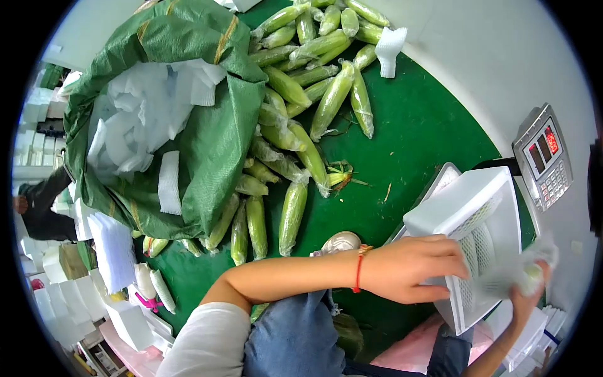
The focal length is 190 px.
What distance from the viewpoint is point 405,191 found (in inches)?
21.28

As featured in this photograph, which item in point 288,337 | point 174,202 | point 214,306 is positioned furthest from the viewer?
point 174,202

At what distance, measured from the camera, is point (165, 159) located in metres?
0.490

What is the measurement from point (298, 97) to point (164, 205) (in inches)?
19.20

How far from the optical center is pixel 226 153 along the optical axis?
37.5 cm

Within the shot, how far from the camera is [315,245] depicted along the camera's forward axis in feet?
1.871

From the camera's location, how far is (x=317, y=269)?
0.217m

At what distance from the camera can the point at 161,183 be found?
46.1 cm

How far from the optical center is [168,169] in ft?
1.583

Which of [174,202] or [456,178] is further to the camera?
[174,202]

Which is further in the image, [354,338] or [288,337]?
[354,338]

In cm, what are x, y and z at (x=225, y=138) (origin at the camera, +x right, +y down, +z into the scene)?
(-17.3, -10.5, 37.5)

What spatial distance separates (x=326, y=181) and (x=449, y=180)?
1.160 ft

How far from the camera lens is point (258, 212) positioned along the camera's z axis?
0.548 meters

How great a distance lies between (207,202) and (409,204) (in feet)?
1.837

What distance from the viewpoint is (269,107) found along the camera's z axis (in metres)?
0.430

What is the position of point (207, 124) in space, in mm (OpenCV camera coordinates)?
(-280, -177, 466)

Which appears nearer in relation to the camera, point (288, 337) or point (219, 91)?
point (288, 337)

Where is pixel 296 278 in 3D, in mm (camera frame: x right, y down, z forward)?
(-14, 109, 217)

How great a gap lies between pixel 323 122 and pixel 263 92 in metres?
0.230

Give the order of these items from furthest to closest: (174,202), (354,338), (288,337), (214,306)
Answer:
(174,202), (354,338), (214,306), (288,337)

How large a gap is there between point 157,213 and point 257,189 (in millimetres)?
314

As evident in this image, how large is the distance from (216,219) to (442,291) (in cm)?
47.8
